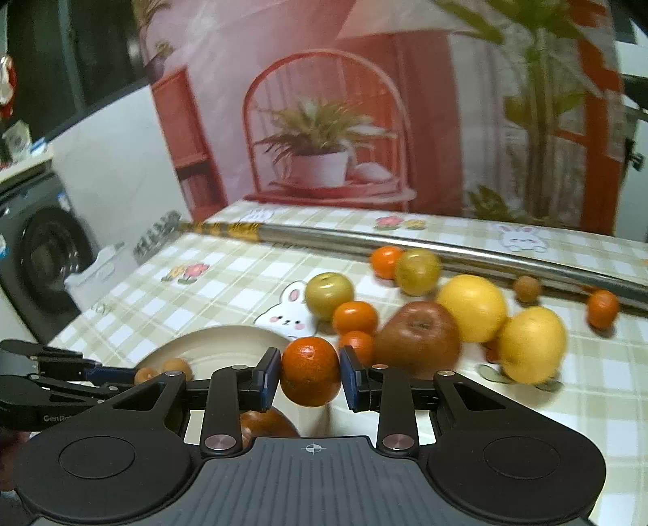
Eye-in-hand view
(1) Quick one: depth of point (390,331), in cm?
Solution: ~20.1 cm
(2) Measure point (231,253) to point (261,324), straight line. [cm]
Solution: ~19.4 cm
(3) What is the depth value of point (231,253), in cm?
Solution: ~46.8 cm
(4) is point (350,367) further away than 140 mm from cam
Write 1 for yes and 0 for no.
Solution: 0
